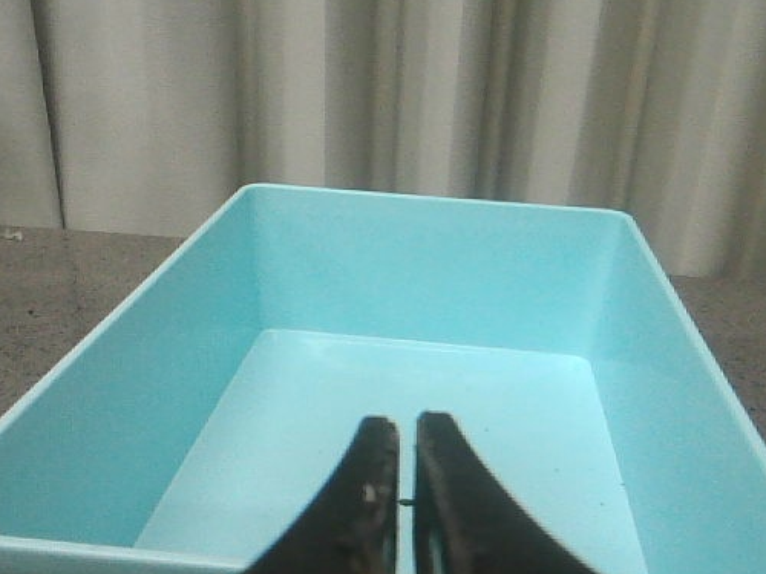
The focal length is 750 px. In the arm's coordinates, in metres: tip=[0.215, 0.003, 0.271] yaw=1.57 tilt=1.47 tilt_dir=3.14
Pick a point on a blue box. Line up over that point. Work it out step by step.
Blue box: pixel (98, 459)
Spot straight below the gripper: below the image
Gap right in the image ≈ -0.100 m
Gap up in the image ≈ 0.138 m
Image right, in the arm's axes = (cos(yaw), sin(yaw)) = (cos(1.57), sin(1.57)) = (0.001, 1.000)
Image up, in the arm's axes = (-sin(yaw), cos(yaw)) = (-1.000, 0.001)
Move = gap right × image right + gap up × image up = -0.100 × (0.001, 1.000) + 0.138 × (-1.000, 0.001) = (-0.138, -0.100) m
New position = tip + move = (0.215, 0.003) + (-0.138, -0.100) = (0.077, -0.097) m
Length of the move = √((-0.138)² + (-0.100)²) = 0.170 m
Lined up before moving (within 0.02 m)? 0.170 ≥ 0.02, so no
